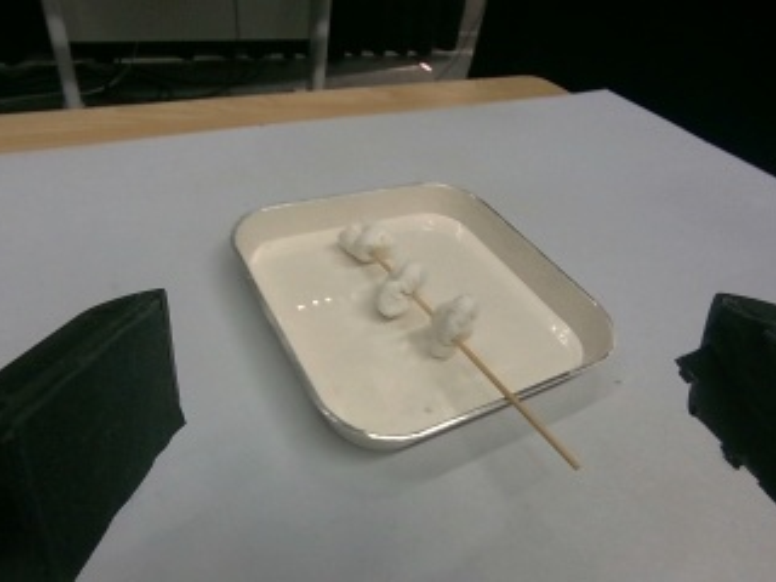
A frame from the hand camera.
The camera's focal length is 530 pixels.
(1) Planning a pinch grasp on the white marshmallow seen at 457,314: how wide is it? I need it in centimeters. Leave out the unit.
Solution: 1.7
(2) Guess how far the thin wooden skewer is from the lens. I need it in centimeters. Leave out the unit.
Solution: 27.3
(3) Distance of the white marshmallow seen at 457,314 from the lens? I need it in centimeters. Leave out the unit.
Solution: 22.6
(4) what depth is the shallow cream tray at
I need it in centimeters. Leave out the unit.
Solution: 21.9
